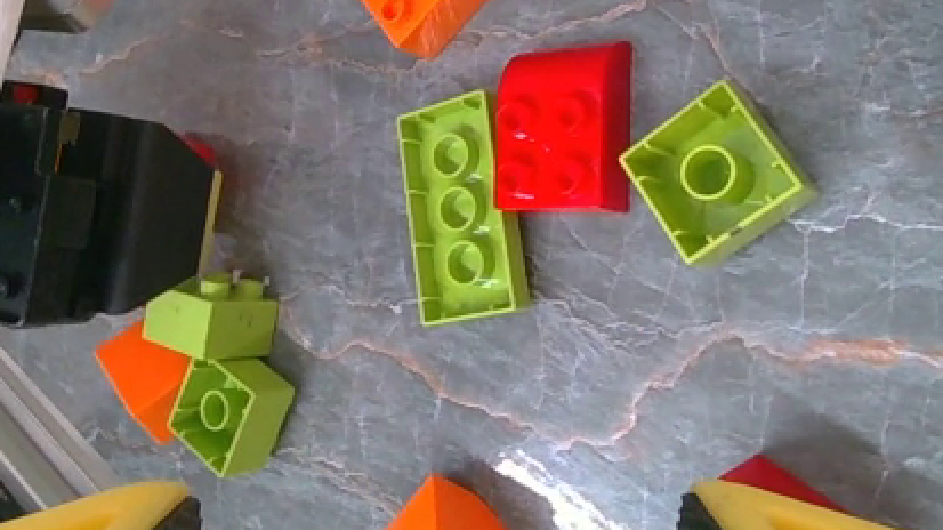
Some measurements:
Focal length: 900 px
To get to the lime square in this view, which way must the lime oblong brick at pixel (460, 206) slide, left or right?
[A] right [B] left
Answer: A
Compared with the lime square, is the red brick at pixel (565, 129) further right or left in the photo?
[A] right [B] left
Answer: B
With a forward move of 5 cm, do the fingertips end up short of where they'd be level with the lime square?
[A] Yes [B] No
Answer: A
